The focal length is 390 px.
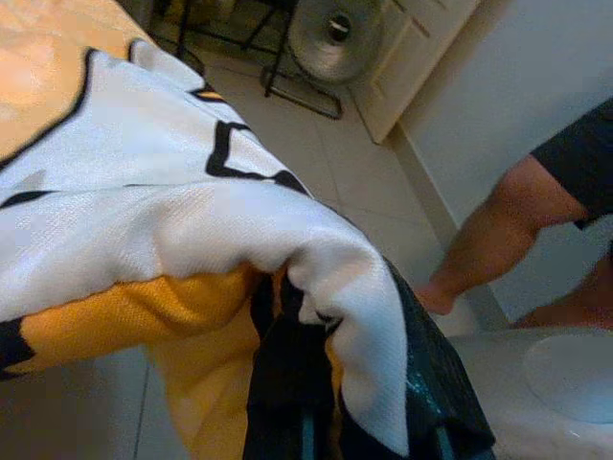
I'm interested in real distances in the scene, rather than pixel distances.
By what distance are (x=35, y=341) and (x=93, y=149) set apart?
60mm

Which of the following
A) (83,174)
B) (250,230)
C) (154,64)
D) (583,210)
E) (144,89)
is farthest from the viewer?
(583,210)

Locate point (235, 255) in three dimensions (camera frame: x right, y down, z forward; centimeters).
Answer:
(-1.2, 0.4, 6.4)

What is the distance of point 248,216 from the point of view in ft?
0.207

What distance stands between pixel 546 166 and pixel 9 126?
2.433 ft

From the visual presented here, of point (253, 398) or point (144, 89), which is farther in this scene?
point (144, 89)

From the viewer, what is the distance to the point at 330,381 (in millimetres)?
63

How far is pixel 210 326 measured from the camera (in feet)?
0.253

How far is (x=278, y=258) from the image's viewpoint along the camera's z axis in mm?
61

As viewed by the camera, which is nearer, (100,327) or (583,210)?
(100,327)

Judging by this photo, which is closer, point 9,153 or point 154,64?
point 9,153

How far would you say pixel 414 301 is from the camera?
0.069 metres

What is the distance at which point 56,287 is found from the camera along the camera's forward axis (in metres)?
0.069

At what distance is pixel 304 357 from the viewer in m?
0.067

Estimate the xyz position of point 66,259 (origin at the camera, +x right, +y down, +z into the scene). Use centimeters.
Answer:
(-4.4, 0.5, 7.0)

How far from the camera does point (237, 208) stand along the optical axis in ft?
0.211

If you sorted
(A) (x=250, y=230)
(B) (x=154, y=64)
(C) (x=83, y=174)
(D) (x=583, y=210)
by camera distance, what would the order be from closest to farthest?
(A) (x=250, y=230) < (C) (x=83, y=174) < (B) (x=154, y=64) < (D) (x=583, y=210)

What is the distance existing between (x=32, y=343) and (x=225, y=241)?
0.047m

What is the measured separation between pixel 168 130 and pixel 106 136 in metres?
0.018

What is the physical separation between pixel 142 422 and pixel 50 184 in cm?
67.7

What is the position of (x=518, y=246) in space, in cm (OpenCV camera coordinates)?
(41.5, 2.9, 77.7)

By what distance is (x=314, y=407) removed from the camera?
62 mm

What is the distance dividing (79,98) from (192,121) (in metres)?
0.044
